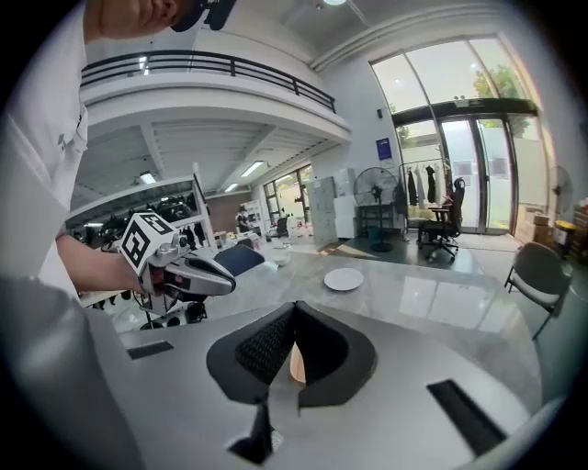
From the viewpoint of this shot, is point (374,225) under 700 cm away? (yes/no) Yes.
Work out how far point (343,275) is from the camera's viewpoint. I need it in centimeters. Estimated at 55.5 cm.
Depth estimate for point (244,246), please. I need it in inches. Estimated at 48.1 in.
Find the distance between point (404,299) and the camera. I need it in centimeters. Close to 34.5 cm.
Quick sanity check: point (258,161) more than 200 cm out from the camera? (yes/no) Yes.
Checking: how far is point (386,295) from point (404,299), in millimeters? Roughly 62 mm in a straight line.
